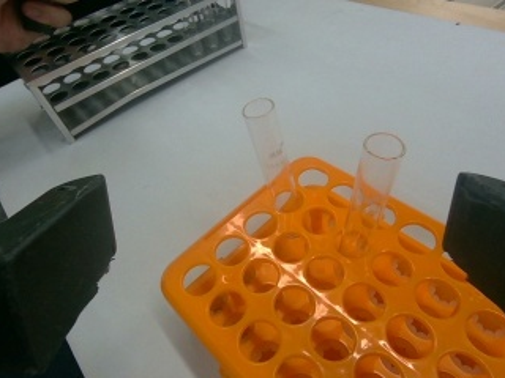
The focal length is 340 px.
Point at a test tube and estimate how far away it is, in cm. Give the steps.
Location: (382, 153)
Endpoints: (352, 190), (387, 199)
Size in pixels = sqrt((387 - 352)**2 + (199 - 190)**2) = 36 px
True size ~ 1.4 cm
Depth = focal length * true size / size in pixels = 340 * 1.4 / 36 = 13.2 cm
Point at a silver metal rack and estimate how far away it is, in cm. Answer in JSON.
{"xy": [144, 41], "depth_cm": 38.2}
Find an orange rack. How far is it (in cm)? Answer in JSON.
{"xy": [297, 311], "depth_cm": 16.1}
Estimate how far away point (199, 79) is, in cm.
40.2
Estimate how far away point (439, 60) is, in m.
0.355
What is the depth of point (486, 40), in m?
0.367
